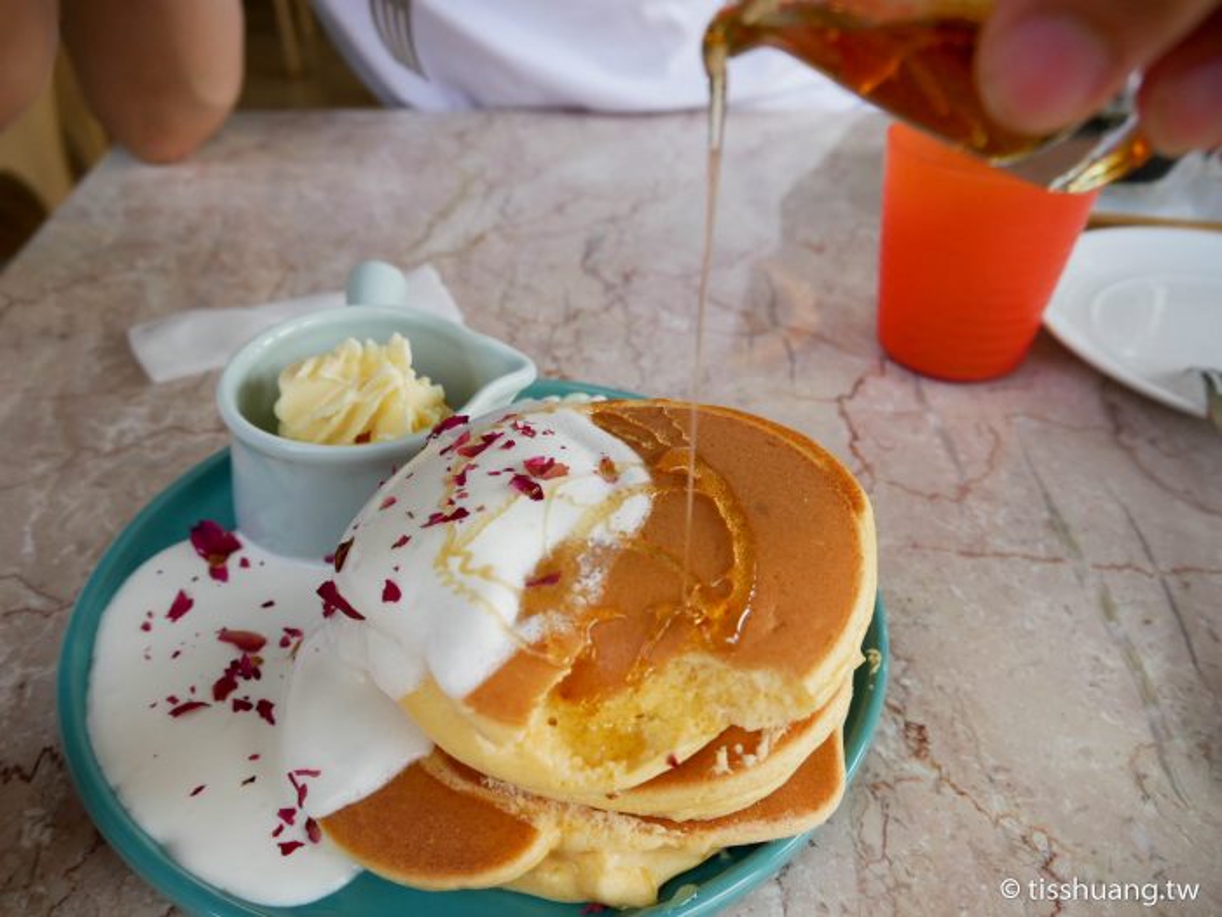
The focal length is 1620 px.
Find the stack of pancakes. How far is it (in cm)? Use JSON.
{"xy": [648, 680], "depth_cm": 35.6}
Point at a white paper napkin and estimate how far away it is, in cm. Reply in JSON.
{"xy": [243, 324], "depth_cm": 57.6}
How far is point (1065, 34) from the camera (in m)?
0.289
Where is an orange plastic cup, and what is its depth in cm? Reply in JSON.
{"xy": [966, 259], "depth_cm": 51.7}
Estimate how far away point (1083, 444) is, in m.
0.525
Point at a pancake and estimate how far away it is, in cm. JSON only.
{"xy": [557, 834], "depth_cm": 35.8}
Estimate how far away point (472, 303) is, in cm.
60.7
